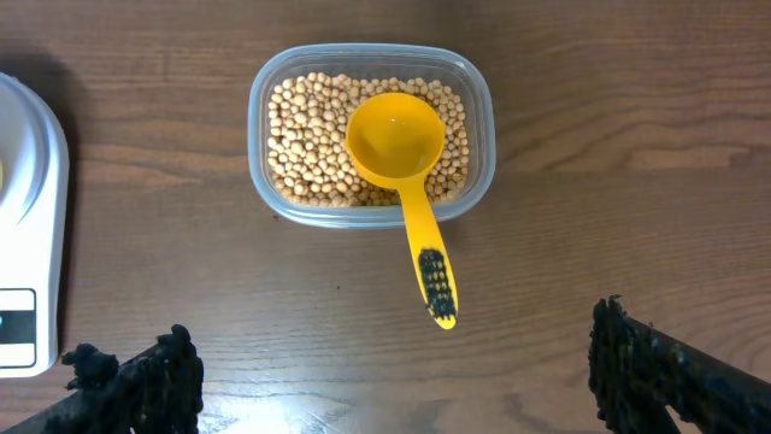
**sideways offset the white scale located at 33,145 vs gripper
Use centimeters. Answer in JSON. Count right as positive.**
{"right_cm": -24.1}

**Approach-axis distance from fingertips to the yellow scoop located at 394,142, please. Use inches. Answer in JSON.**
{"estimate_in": 7.7}

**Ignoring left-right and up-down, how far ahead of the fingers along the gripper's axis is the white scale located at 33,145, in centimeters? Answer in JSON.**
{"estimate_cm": 18.8}

